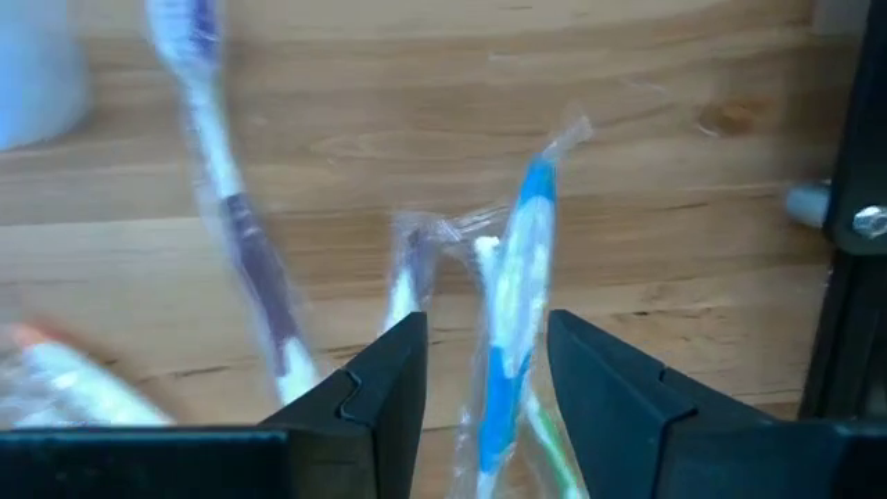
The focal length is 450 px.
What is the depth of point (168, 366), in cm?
16.5
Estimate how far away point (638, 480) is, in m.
0.066
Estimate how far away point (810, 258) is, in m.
0.164
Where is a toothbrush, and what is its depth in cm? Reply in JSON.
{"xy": [519, 286], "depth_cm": 14.1}
